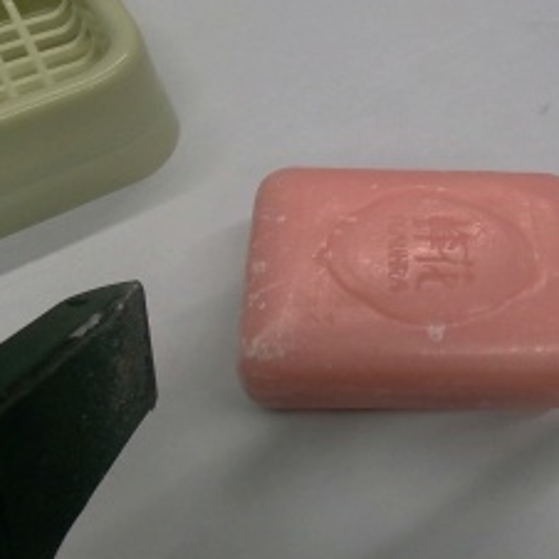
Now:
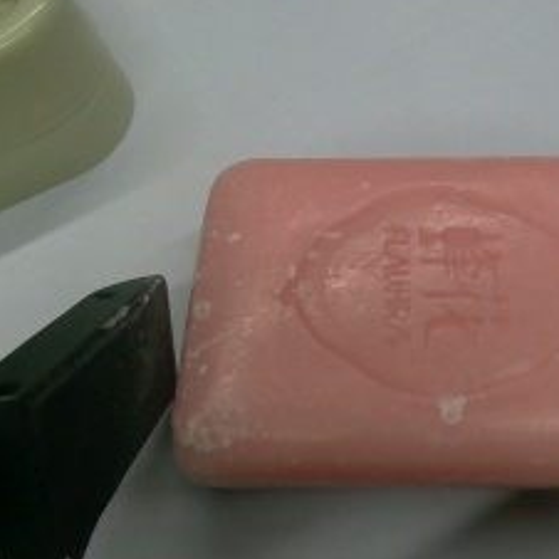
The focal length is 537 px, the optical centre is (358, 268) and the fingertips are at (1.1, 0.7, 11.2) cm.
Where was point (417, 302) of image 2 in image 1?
[412, 264]
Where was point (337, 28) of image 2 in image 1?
[343, 75]
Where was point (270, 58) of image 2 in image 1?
[289, 96]
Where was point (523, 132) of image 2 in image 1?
[486, 157]
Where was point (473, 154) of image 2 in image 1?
[449, 172]
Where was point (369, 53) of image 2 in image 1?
[369, 94]
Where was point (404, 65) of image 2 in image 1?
[396, 105]
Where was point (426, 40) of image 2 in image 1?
[413, 87]
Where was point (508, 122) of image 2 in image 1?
[475, 150]
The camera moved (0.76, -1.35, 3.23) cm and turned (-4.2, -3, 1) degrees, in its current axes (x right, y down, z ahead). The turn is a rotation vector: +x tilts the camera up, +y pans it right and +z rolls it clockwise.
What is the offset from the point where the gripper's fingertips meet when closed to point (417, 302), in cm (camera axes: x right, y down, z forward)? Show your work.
In image 1: (412, 264)
Lens distortion: small
With the camera's turn undone = (412, 264) rotated by (4.2, 3, -1) degrees = (440, 223)
Disparity in y = 223 - 302 = -79 px
Pixels from centre = 223 - 268 = -45 px
Depth = (focal length * move down - pixels from centre * move ahead) / disparity = (537 * (-1.35) - (-45) * 3.23) / (-79) = (-724.95 - (-145.35)) / (-79) = -579.6 / (-79) = 7.3 cm
Right of the camera = (x - centre x) * depth / focal length = (417 - 358) * 7.3 / 537 = 0.8 cm
Down from the camera = (y - centre y) * depth / focal length = (302 - 268) * 7.3 / 537 = 0.5 cm
Offset = (right, down, depth) - fingertips = (0.8, 0.5, 7.3) - (1.1, 0.7, 11.2) = (-0.3, -0.2, -3.9) cm
Between the fingers? maybe
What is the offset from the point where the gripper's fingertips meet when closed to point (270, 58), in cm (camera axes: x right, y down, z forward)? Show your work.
In image 1: (289, 96)
Lens distortion: small
With the camera's turn undone = (289, 96) rotated by (4.2, 3, -1) degrees = (313, 54)
Disparity in x = 313 - 270 = 43 px
Pixels from centre = 313 - 358 = -45 px
Depth = (focal length * move right - pixels from centre * move ahead) / disparity = (537 * 0.76 - (-45) * 3.23) / 43 = (408.12 - (-145.35)) / 43 = 553.47 / 43 = 12.9 cm
Right of the camera = (x - centre x) * depth / focal length = (270 - 358) * 12.9 / 537 = -2.1 cm
Down from the camera = (y - centre y) * depth / focal length = (58 - 268) * 12.9 / 537 = -5.0 cm
Offset = (right, down, depth) - fingertips = (-2.1, -5.0, 12.9) - (1.1, 0.7, 11.2) = (-3.2, -5.7, 1.7) cm
Between the fingers? no
